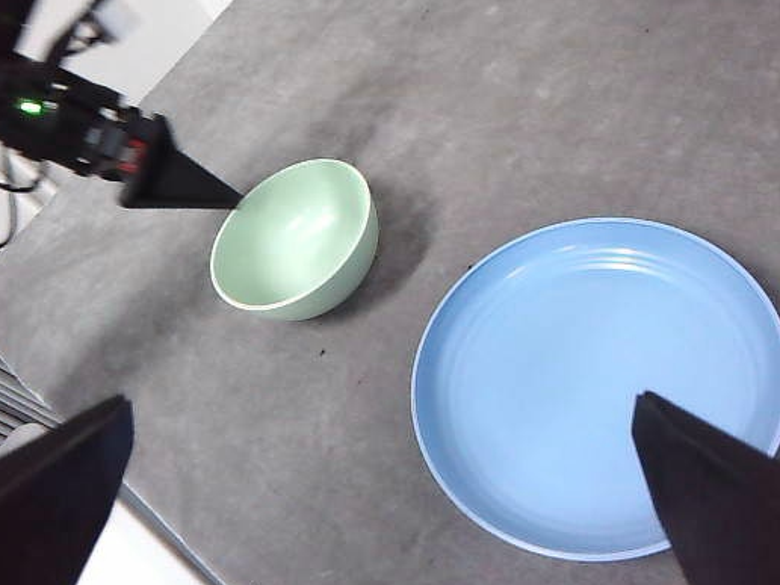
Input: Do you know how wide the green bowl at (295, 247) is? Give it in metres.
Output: 0.130 metres
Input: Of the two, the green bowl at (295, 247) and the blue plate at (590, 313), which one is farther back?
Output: The green bowl
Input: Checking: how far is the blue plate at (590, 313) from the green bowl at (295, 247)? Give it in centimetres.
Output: 24.6 centimetres
